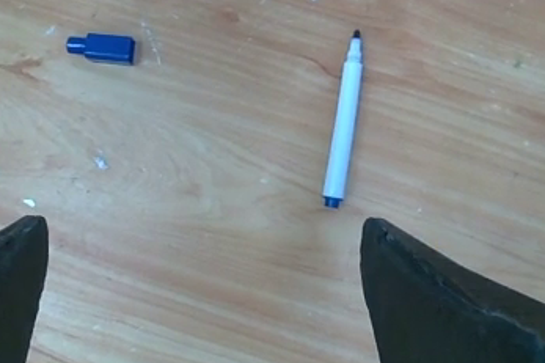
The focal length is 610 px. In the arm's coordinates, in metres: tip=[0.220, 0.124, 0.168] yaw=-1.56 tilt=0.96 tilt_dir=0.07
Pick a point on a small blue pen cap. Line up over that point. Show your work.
Small blue pen cap: pixel (102, 47)
Spot straight below the gripper: (222, 219)
Offset right in the picture ≈ -0.059 m
Offset up in the picture ≈ 0.085 m
Picture right, in the arm's axes = (cos(yaw), sin(yaw)) = (cos(-1.56), sin(-1.56)) = (0.011, -1.000)
Picture up, in the arm's axes = (-sin(yaw), cos(yaw)) = (1.000, 0.011)
Move = offset right × picture right + offset up × picture up = -0.059 × (0.011, -1.000) + 0.085 × (1.000, 0.011) = (0.084, 0.060) m
New position = tip + move = (0.220, 0.124) + (0.084, 0.060) = (0.304, 0.184) m
Distance to move = √(0.084² + 0.060²) = 0.103 m
Lined up already (within 0.02 m)? 0.103 ≥ 0.02, so no
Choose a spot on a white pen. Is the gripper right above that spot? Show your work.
White pen: pixel (340, 161)
Spot straight below the gripper: (222, 219)
Offset right in the picture ≈ 0.056 m
Offset up in the picture ≈ 0.027 m
Picture right, in the arm's axes = (cos(yaw), sin(yaw)) = (cos(-1.56), sin(-1.56)) = (0.011, -1.000)
Picture up, in the arm's axes = (-sin(yaw), cos(yaw)) = (1.000, 0.011)
Move = offset right × picture right + offset up × picture up = 0.056 × (0.011, -1.000) + 0.027 × (1.000, 0.011) = (0.028, -0.056) m
New position = tip + move = (0.220, 0.124) + (0.028, -0.056) = (0.248, 0.068) m
Distance to move = √(0.028² + (-0.056)²) = 0.063 m
Lined up (within 0.02 m)? 0.063 ≥ 0.02, so no
